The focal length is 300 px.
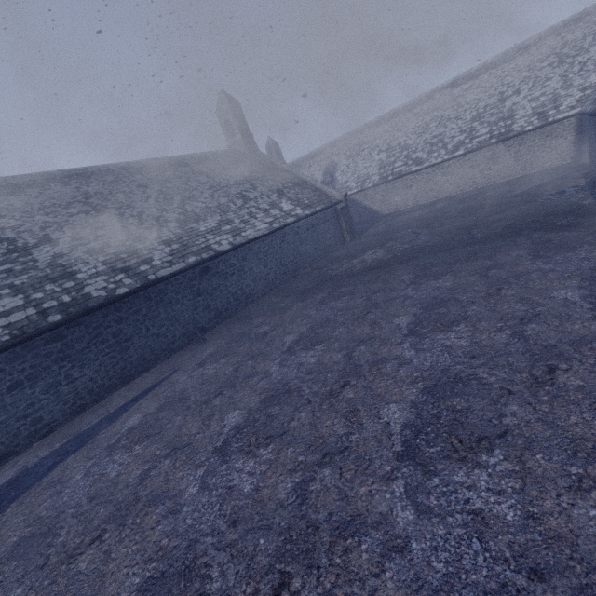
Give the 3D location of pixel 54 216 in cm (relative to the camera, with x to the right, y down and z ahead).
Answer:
(-1007, -337, 1232)

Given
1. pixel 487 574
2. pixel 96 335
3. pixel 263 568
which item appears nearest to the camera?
pixel 487 574

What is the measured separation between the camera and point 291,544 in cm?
352

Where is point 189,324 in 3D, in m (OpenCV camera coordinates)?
(-4.44, 1.09, 12.20)

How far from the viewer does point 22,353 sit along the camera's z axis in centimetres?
845

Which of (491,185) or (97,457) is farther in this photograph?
(491,185)

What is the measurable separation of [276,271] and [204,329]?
5194 mm

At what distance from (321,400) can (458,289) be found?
5151 mm

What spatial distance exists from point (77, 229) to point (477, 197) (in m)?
22.5

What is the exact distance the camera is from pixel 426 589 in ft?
8.96

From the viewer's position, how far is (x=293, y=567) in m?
3.28

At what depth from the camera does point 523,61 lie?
22.6 metres

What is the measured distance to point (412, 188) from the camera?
2636 cm

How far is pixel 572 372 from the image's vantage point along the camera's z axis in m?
4.36

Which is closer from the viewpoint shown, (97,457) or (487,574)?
(487,574)

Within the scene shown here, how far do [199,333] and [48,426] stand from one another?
5421mm

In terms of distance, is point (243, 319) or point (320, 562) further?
point (243, 319)

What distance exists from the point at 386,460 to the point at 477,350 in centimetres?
287

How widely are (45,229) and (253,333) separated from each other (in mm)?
9233

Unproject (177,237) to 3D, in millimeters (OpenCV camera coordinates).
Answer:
(-5368, -2674, 13266)

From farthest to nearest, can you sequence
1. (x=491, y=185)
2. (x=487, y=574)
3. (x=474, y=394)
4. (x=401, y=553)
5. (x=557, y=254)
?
1. (x=491, y=185)
2. (x=557, y=254)
3. (x=474, y=394)
4. (x=401, y=553)
5. (x=487, y=574)

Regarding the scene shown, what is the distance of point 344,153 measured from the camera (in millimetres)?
32906

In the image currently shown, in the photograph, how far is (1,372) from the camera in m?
8.10
